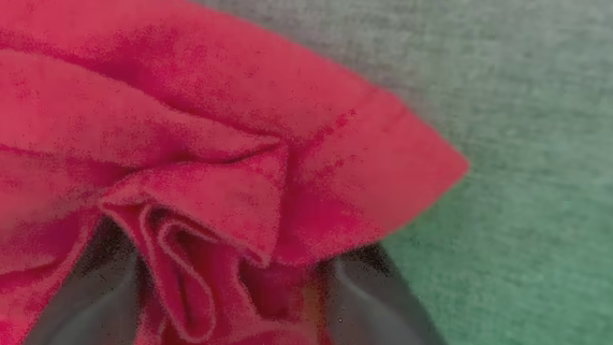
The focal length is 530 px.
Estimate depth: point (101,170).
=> 0.091 m
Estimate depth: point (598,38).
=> 0.078 m
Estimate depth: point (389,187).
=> 0.086 m
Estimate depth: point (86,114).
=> 0.085 m
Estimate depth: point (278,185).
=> 0.086 m
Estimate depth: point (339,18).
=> 0.083 m
